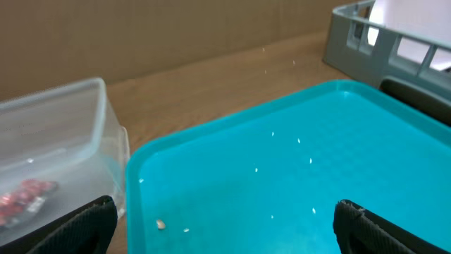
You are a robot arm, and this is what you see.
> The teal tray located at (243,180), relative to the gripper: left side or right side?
Right.
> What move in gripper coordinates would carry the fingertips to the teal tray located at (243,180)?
Right by 0.022 metres; down by 0.117 metres; forward by 0.162 metres.
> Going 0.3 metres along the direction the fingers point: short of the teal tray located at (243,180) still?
Nope.
